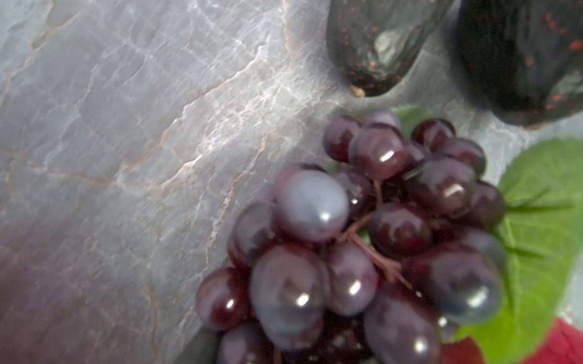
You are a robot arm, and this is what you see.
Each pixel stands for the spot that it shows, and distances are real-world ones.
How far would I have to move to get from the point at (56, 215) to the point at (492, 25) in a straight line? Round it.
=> roughly 21 cm
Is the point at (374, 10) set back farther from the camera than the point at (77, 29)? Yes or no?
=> no
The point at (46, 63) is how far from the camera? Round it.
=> roughly 12 cm
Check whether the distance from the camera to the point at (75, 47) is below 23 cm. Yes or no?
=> yes
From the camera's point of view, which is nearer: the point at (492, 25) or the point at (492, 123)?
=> the point at (492, 25)
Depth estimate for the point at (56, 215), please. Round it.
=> roughly 11 cm
